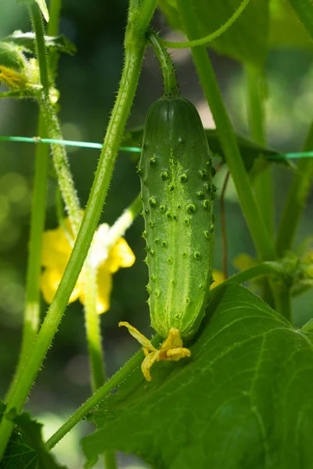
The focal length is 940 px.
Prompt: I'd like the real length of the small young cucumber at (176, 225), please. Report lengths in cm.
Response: 9.2 cm.

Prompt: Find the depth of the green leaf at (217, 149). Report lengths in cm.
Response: 42.4 cm.

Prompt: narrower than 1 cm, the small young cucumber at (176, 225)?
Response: No.

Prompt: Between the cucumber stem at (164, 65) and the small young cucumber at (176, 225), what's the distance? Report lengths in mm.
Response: 56 mm.

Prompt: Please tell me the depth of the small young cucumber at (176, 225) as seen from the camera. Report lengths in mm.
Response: 329 mm.

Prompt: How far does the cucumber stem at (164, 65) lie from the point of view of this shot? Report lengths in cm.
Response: 32.8 cm.

